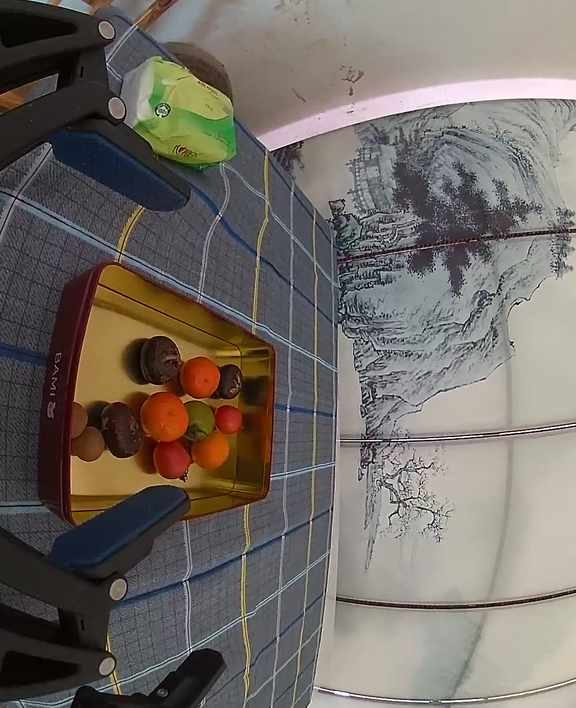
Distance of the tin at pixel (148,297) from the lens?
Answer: 25.1 cm
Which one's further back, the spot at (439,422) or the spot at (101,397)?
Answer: The spot at (439,422)
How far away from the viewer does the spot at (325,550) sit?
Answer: 61.1 cm
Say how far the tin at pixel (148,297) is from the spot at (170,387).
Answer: 8.8 cm
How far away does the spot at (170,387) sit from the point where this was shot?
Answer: 29.1 cm
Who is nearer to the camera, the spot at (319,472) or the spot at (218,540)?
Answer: The spot at (218,540)
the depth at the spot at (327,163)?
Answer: 91.5 cm
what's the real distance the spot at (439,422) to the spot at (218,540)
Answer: 62.7 cm
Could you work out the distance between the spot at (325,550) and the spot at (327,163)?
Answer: 107.4 cm
